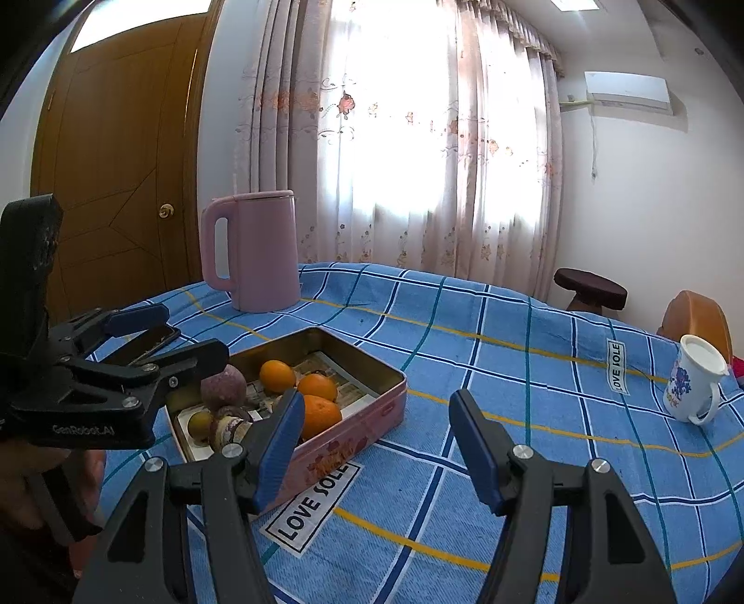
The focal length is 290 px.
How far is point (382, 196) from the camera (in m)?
1.238
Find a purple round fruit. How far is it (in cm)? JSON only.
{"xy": [223, 389], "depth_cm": 22.7}
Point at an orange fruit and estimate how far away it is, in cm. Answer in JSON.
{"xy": [316, 384], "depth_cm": 26.1}
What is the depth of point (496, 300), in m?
0.425
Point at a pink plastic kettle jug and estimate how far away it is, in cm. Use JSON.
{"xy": [262, 233], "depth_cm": 44.1}
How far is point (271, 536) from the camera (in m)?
0.142
